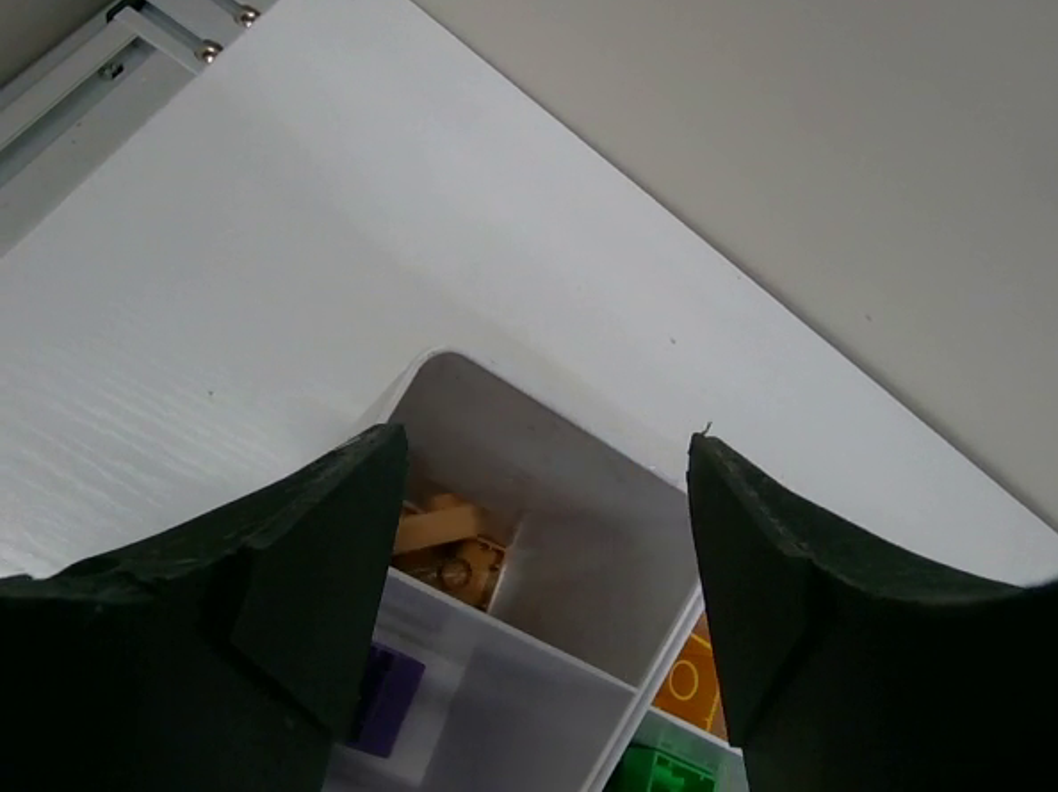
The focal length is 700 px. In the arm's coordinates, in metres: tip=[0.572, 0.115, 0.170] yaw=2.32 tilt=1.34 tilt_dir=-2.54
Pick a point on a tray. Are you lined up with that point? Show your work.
Tray: at (554, 508)
Where the gripper would land, going straight down: (350, 546)
Gap right in the image: about 0.044 m
Gap up in the image: about 0.006 m
Image right, in the arm's axes = (cos(yaw), sin(yaw)) = (cos(2.32), sin(2.32)) = (-0.681, 0.732)
Image up, in the arm's axes = (-sin(yaw), cos(yaw)) = (-0.732, -0.681)
Move = gap right * image right + gap up * image up = 0.044 * (-0.681, 0.732) + 0.006 * (-0.732, -0.681) = (-0.034, 0.028) m
Target = tip + move = (0.572, 0.115) + (-0.034, 0.028) = (0.538, 0.143) m
Length of the move = sqrt((-0.034)^2 + 0.028^2) = 0.044 m
Lined up (within 0.02 m)? 0.044 >= 0.02, so no
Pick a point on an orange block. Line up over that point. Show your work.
Orange block: at (681, 687)
Where the gripper would land, going straight down: (350, 546)
Gap right in the image: about 0.106 m
Gap up in the image: about -0.048 m
Image right, in the arm's axes = (cos(yaw), sin(yaw)) = (cos(2.32), sin(2.32)) = (-0.681, 0.732)
Image up, in the arm's axes = (-sin(yaw), cos(yaw)) = (-0.732, -0.681)
Move = gap right * image right + gap up * image up = 0.106 * (-0.681, 0.732) + (-0.048) * (-0.732, -0.681) = (-0.037, 0.110) m
Target = tip + move = (0.572, 0.115) + (-0.037, 0.110) = (0.535, 0.225) m
Length of the move = sqrt((-0.037)^2 + 0.110^2) = 0.116 m
Lined up to begin with (within 0.02 m)? 0.116 >= 0.02, so no
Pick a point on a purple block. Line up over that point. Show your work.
Purple block: at (389, 695)
Where the gripper would land, going straight down: (350, 546)
Gap right in the image: about 0.015 m
Gap up in the image: about -0.051 m
Image right, in the arm's axes = (cos(yaw), sin(yaw)) = (cos(2.32), sin(2.32)) = (-0.681, 0.732)
Image up, in the arm's axes = (-sin(yaw), cos(yaw)) = (-0.732, -0.681)
Move = gap right * image right + gap up * image up = 0.015 * (-0.681, 0.732) + (-0.051) * (-0.732, -0.681) = (0.027, 0.046) m
Target = tip + move = (0.572, 0.115) + (0.027, 0.046) = (0.599, 0.161) m
Length of the move = sqrt(0.027^2 + 0.046^2) = 0.053 m
Lined up to begin with (within 0.02 m)? 0.053 >= 0.02, so no
